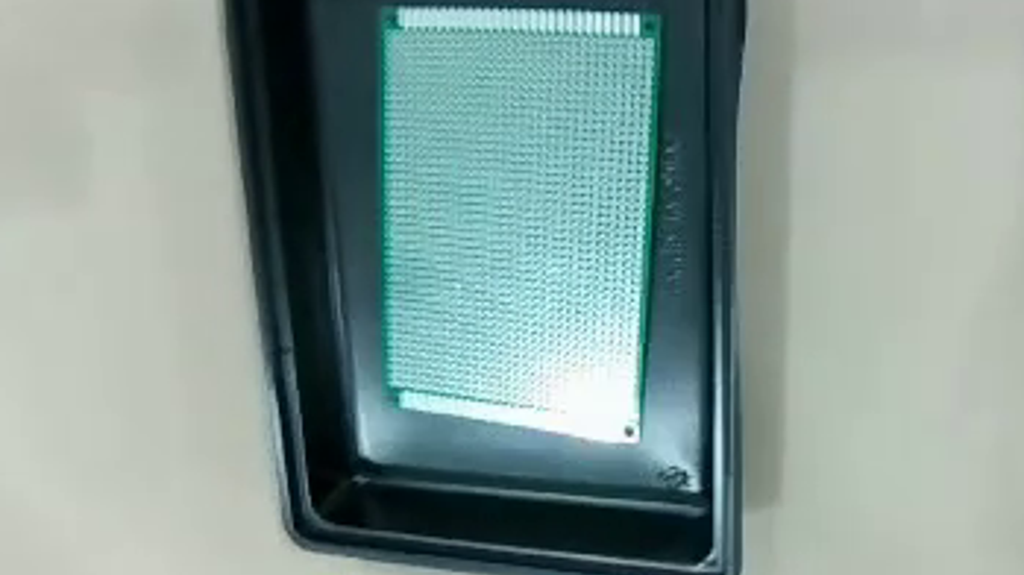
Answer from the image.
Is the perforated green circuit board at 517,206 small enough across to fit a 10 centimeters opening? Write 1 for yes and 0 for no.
1
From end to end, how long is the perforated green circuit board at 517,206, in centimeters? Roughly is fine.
It measures roughly 12 centimeters.
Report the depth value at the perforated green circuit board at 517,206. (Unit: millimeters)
That's 292 millimeters.
